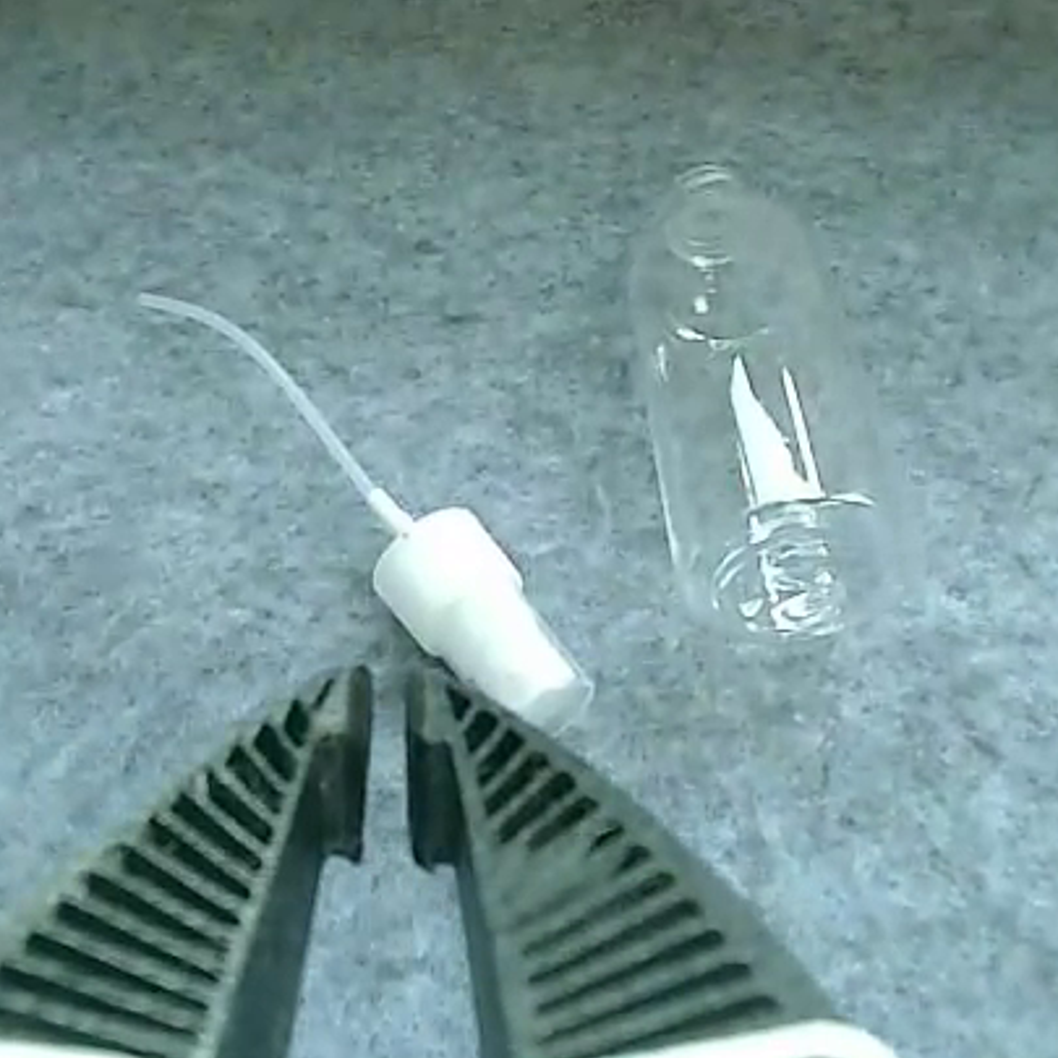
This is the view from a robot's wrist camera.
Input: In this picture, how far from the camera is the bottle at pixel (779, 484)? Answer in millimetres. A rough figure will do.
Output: ~240 mm.
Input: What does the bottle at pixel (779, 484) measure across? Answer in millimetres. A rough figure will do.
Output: ~49 mm.
